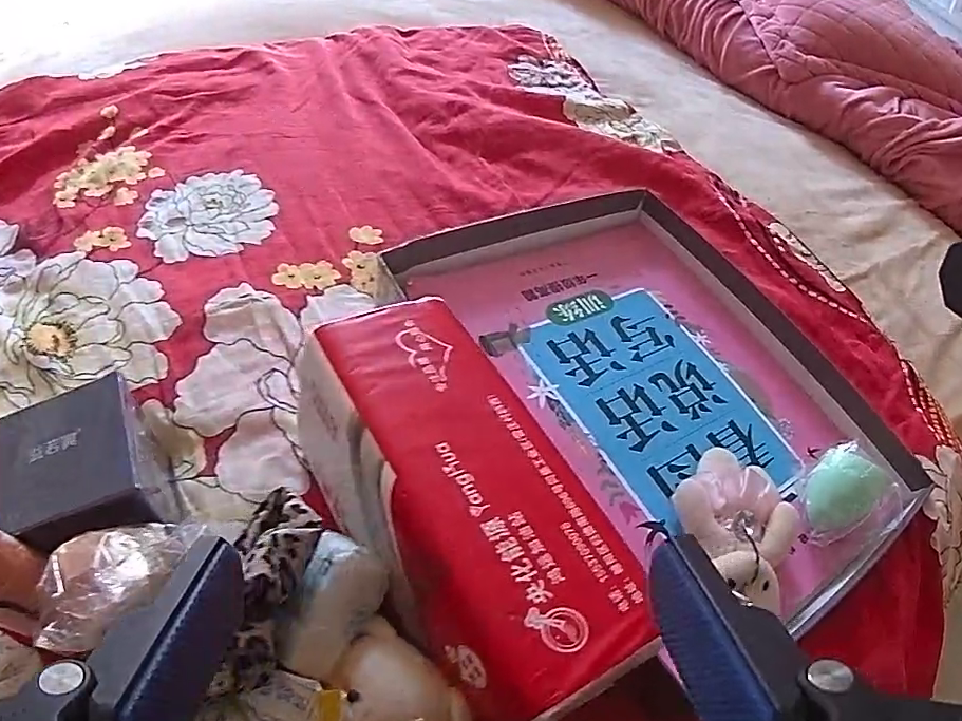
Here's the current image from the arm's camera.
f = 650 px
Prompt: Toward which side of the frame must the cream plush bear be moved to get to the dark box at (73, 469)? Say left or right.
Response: left

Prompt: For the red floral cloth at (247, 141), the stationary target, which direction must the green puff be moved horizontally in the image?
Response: left

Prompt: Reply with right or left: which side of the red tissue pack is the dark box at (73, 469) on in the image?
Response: left

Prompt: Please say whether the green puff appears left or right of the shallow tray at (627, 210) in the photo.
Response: right

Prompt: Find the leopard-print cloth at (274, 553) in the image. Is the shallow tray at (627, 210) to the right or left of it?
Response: right

